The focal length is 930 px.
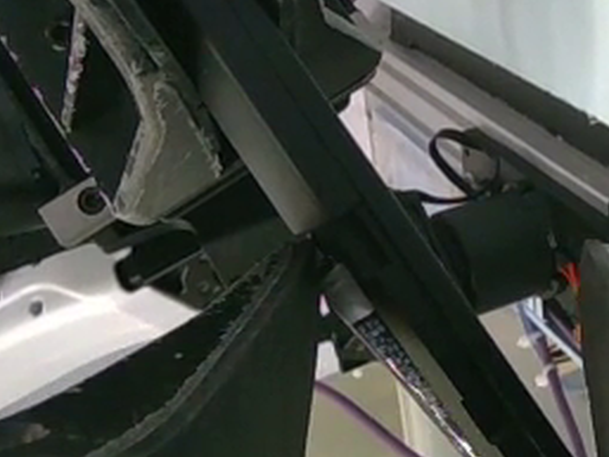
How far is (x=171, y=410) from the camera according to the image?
85 mm

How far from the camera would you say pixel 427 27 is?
0.65m

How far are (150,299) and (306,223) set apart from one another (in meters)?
0.22

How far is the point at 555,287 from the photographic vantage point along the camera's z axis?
20.08 inches

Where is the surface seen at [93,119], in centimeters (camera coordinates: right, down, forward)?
(-4.0, -2.2, 18.9)

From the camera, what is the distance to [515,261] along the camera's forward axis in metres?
0.49

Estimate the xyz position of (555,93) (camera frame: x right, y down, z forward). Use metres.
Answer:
(0.136, -0.073, 0.486)

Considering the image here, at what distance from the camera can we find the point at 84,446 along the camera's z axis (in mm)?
76

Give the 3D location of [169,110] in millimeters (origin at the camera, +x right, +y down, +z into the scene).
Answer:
(-21, -19, 150)

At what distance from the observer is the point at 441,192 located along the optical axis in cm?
68.8

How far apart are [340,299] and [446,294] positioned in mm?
22

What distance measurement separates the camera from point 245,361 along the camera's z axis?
9.8 centimetres

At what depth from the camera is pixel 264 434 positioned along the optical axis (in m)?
0.10

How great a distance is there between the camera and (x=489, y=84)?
57.7cm
